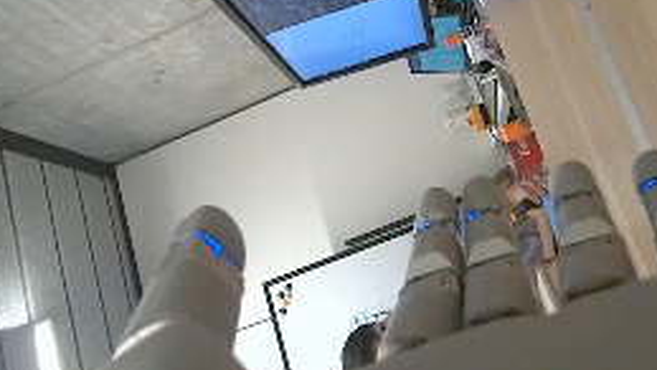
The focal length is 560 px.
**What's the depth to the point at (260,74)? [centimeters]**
Somewhere near 238.6 centimeters.

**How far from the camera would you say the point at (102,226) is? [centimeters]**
248.6 centimeters from the camera.

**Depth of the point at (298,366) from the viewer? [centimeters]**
It's about 206.5 centimeters away.

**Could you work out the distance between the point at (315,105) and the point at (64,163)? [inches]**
It comes to 42.9 inches.

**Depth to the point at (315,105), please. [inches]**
101.8 inches or so.

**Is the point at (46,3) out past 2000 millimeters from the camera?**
no

